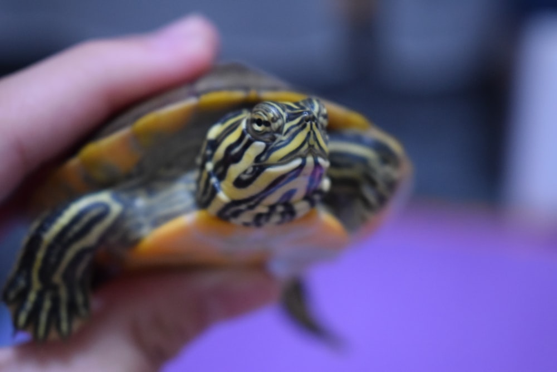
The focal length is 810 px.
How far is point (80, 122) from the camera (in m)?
0.185
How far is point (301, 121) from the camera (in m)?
0.150
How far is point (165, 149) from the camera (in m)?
0.183
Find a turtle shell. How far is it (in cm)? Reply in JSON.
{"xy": [185, 141], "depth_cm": 18.4}
